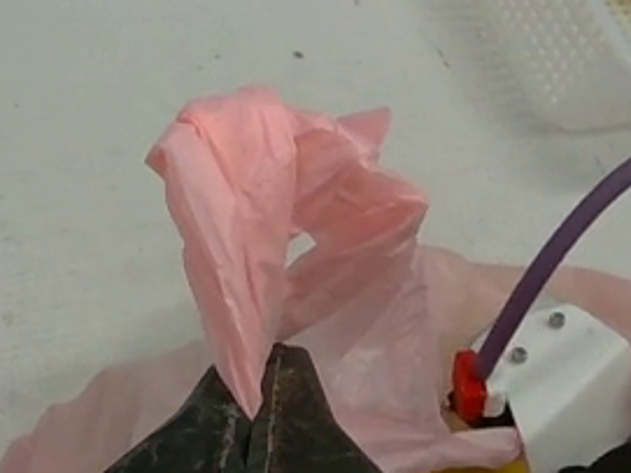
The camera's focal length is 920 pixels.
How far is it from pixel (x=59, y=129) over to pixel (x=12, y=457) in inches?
6.9 inches.
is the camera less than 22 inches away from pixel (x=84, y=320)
Yes.
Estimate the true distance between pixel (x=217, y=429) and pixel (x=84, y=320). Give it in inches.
13.6 inches.
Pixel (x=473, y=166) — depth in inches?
23.3 inches.
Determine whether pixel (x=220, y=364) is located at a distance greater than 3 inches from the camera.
Yes.
